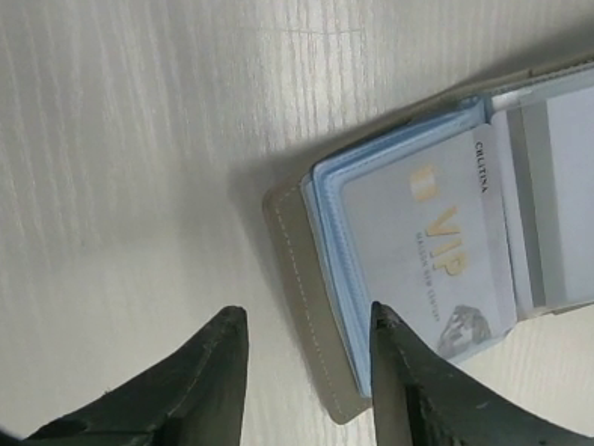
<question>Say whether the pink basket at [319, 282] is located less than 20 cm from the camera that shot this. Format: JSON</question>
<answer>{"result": null}</answer>
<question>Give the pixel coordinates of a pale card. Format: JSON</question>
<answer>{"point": [433, 244]}</answer>
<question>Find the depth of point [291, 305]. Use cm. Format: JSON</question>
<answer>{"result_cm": 19.9}</answer>
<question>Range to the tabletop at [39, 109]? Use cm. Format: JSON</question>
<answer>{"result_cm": 15.2}</answer>
